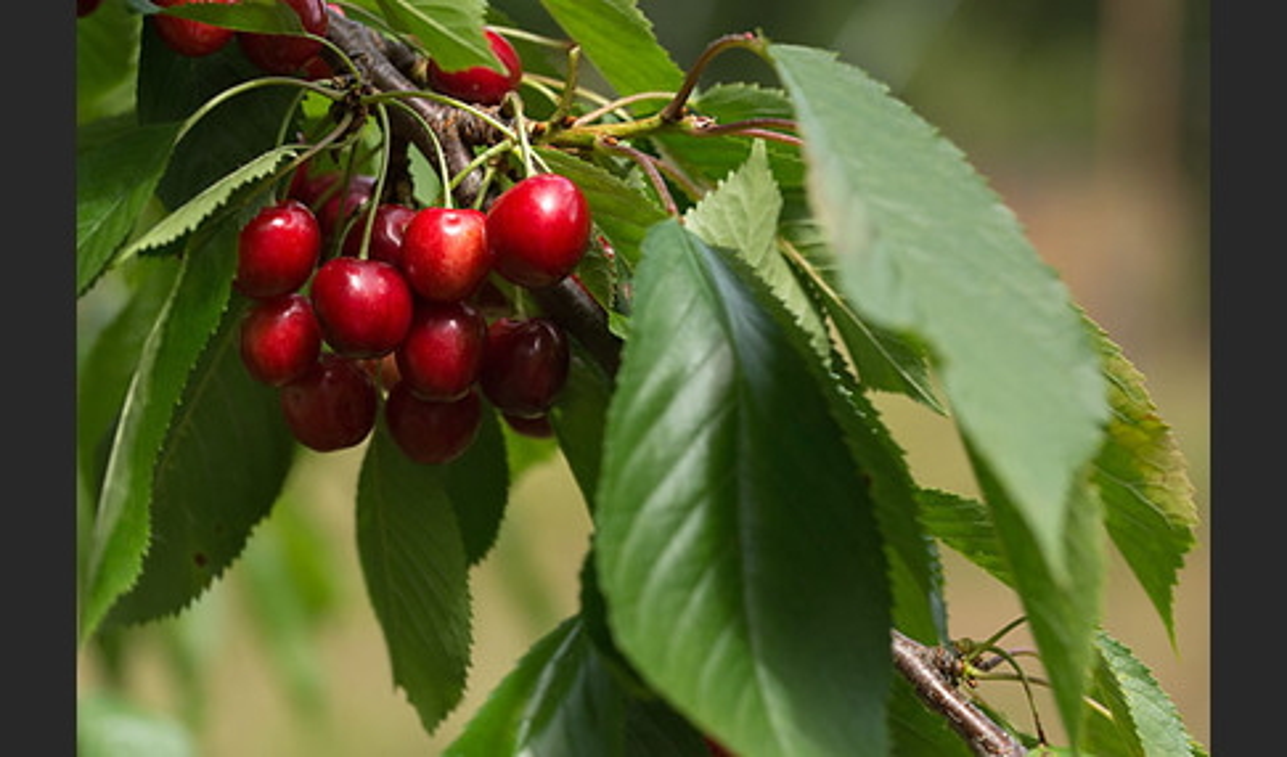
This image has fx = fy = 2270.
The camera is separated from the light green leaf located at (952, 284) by 15.8 inches.
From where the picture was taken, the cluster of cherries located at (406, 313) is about 20.0 inches away.
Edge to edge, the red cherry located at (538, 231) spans 0.9 inches.
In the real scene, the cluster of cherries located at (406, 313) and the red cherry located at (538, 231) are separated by 1.7 inches, point to point.
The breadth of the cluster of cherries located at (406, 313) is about 3.0 inches.
